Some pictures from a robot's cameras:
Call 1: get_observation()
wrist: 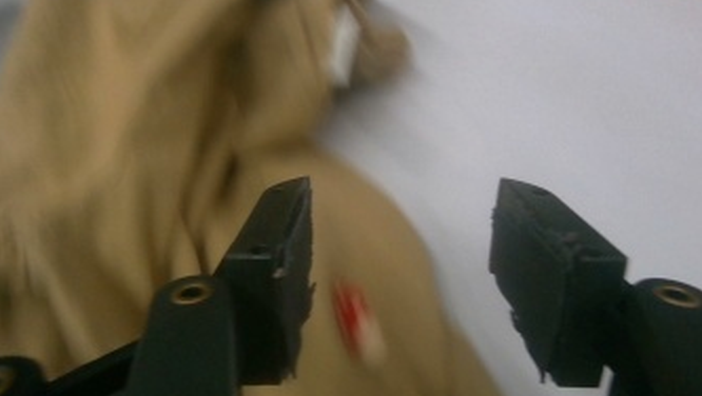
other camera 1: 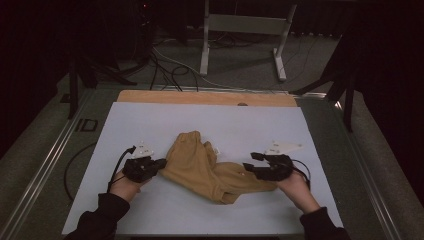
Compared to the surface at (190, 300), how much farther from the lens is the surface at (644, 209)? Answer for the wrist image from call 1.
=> 138 mm.
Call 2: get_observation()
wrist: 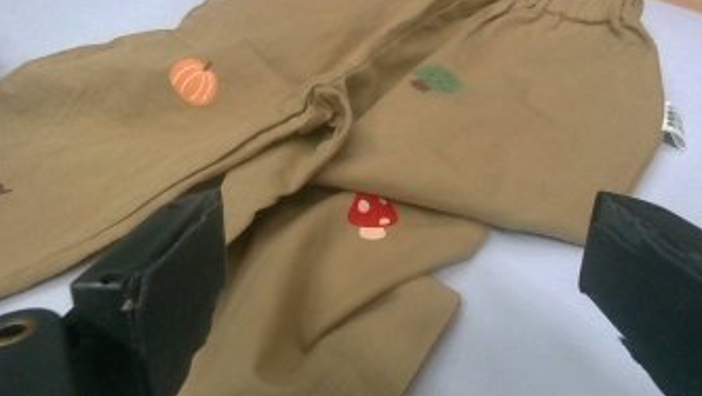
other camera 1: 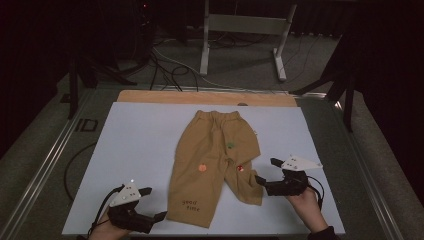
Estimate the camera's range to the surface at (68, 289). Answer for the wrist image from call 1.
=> That's 180 mm.
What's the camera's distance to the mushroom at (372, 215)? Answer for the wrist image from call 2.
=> Approximately 212 mm.
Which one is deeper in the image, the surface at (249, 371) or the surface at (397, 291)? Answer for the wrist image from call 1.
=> That would be the surface at (397, 291).
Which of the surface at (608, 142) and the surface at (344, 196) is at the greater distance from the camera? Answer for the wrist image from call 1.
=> Farther: the surface at (608, 142)
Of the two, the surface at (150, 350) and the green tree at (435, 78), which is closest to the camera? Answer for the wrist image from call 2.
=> Going with the surface at (150, 350).
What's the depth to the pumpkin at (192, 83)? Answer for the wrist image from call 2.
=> It's about 267 mm away.
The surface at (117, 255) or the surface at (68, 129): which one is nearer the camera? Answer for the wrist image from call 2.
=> The surface at (117, 255) is in front.
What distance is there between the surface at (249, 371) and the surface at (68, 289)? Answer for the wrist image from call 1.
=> Estimated: 142 mm.
